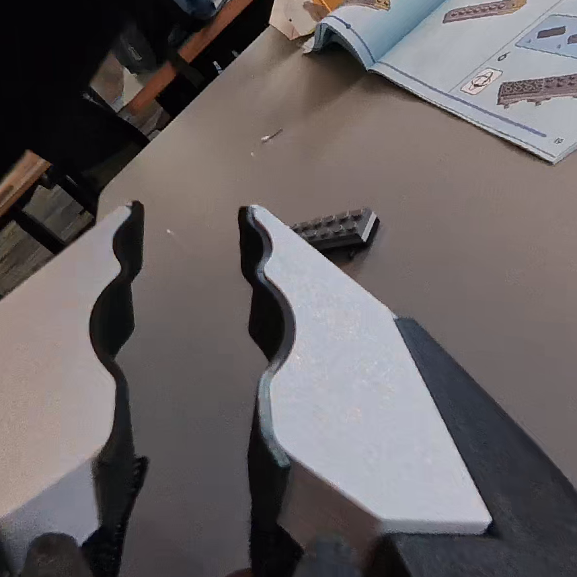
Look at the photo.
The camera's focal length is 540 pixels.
Who's closer to the camera, point (220, 300) or point (389, 417)? Answer in a sentence.
Between point (389, 417) and point (220, 300), the nearer to the camera turns out to be point (389, 417).
nearer the camera? point (129, 434) or the open instruction booklet near (562, 19)
Answer in a sentence.
Of the open instruction booklet near (562, 19) and point (129, 434), the one nearer the lens is point (129, 434).
What is the distance between the camera and point (267, 7)? Answer in a sentence.
In camera coordinates, point (267, 7) has a depth of 43.5 in.
How far does the dark grey studded plate near (338, 227) lie from the point of view of this shot? Answer in a sentence.
The distance between the lens and the dark grey studded plate near (338, 227) is 10.3 in.
Depth reading at point (179, 351)? Answer in a sentence.
The distance from the camera to point (179, 351) comes out to 12.0 in.
